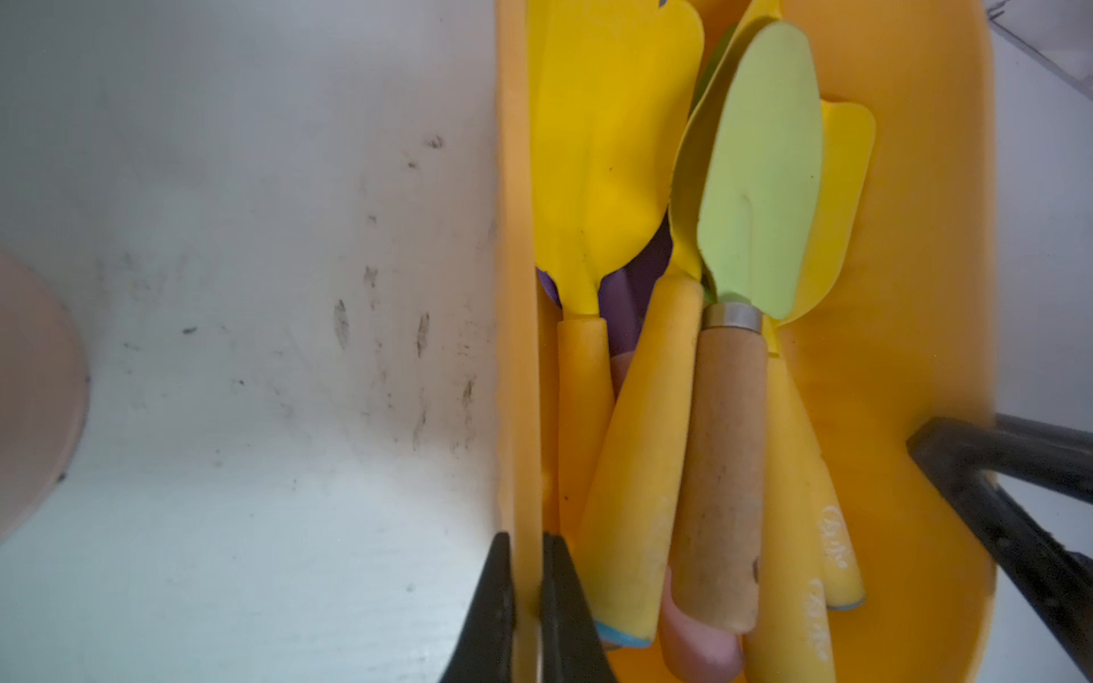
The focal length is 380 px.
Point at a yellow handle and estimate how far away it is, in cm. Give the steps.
Location: (620, 553)
Opposite edges: (601, 451), (682, 464)
Size in pixels = √((682 − 601)² + (464 − 451)²) = 82 px
Physical size ≈ 2.4 cm
Depth = focal length × physical size / size in pixels = 380 × 2.4 / 82 = 11.1 cm
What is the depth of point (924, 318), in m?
0.141
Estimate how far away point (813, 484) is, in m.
0.136
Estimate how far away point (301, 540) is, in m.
0.121
